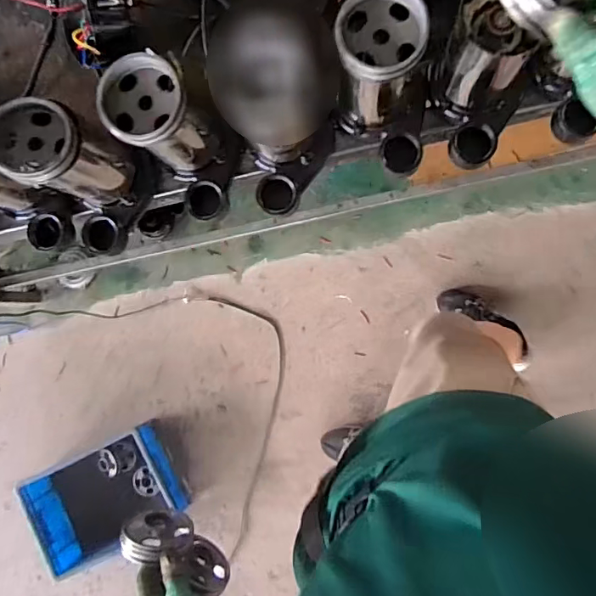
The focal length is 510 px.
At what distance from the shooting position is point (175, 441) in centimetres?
152.7

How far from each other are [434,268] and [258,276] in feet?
1.66

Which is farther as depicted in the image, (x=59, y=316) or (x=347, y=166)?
(x=59, y=316)

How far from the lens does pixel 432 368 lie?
2.292ft

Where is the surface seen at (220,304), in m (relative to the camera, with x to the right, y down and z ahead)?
(-0.228, 0.019, 1.491)

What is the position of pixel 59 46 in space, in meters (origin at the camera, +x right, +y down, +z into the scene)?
(-0.345, -0.363, 0.733)

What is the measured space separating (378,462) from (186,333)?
105.7 centimetres

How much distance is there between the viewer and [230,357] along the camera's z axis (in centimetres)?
149.7

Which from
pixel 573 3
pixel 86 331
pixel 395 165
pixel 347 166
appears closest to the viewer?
pixel 573 3

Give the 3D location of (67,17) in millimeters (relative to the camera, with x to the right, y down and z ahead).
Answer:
(-327, -398, 720)

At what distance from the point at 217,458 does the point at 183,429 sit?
0.14m

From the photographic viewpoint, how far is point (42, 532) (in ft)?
4.62

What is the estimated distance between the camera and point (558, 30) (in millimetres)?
394

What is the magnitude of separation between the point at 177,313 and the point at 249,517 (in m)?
0.63

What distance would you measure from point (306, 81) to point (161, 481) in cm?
123.1

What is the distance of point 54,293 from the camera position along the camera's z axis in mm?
1544

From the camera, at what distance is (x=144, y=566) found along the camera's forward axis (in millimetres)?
613

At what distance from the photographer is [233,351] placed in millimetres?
1497

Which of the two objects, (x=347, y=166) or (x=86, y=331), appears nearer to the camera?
(x=347, y=166)

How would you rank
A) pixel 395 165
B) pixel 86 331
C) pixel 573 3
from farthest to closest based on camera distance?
pixel 86 331
pixel 395 165
pixel 573 3

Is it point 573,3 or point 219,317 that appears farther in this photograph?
point 219,317

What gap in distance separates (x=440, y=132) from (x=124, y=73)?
39.6 cm

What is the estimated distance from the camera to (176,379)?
1516 millimetres
